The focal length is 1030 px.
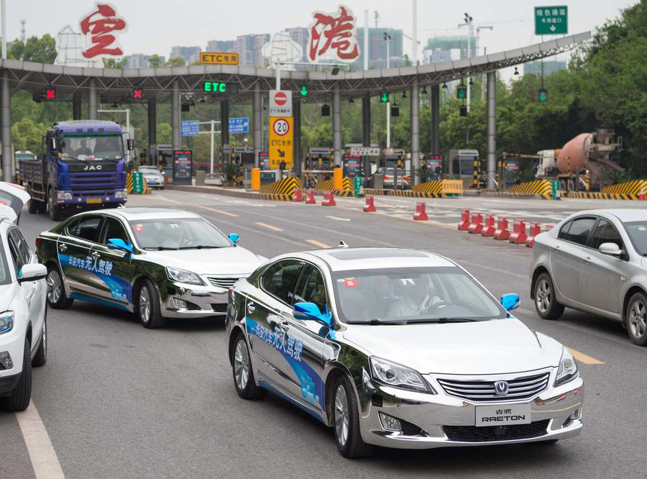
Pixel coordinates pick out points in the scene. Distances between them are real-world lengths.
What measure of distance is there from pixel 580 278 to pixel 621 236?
877 mm

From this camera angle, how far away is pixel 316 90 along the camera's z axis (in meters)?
79.1

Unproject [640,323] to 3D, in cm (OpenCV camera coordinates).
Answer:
(363, 96, 1184)

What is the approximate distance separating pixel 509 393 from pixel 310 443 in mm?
1714

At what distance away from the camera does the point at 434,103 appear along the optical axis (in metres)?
77.3

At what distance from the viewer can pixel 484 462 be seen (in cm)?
706

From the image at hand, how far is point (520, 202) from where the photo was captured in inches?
1960

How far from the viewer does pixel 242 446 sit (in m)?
7.56

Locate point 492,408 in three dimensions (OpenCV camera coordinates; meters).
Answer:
(1.08, 1.07, 6.59)

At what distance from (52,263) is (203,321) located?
2.71 m

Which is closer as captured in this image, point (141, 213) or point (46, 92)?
point (141, 213)

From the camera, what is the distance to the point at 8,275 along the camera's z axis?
897 centimetres

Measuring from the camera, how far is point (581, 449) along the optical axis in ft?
24.5

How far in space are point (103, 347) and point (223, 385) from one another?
269cm

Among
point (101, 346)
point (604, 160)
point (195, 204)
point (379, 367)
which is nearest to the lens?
point (379, 367)

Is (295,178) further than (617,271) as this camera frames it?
Yes

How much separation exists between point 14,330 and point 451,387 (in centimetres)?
366

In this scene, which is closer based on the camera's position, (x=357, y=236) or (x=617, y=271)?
(x=617, y=271)

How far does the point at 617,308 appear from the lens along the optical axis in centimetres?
1233

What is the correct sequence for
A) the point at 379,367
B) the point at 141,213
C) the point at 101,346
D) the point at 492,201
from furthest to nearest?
the point at 492,201
the point at 141,213
the point at 101,346
the point at 379,367

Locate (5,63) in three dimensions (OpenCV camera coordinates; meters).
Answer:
(-20.57, -11.37, 66.88)

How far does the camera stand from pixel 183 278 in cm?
1305

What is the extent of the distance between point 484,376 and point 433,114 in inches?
2834
